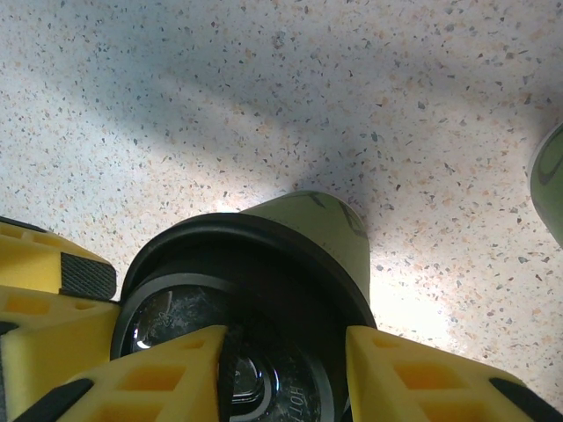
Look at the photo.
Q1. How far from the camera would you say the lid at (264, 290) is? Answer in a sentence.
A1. The estimated depth of the lid at (264, 290) from the camera is 85 millimetres.

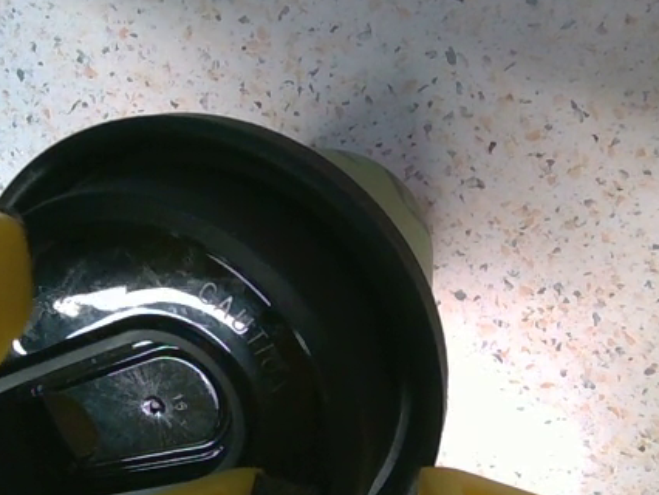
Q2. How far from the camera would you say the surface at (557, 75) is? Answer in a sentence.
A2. The estimated depth of the surface at (557, 75) from the camera is 175 millimetres.

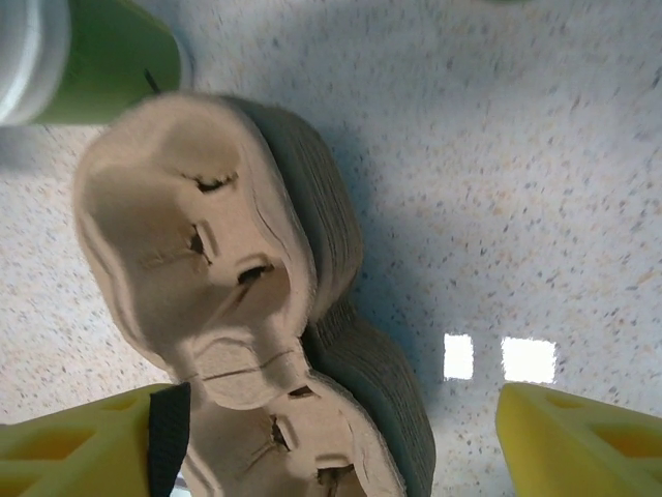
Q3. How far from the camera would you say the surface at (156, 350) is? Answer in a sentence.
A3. The estimated depth of the surface at (156, 350) from the camera is 176 millimetres.

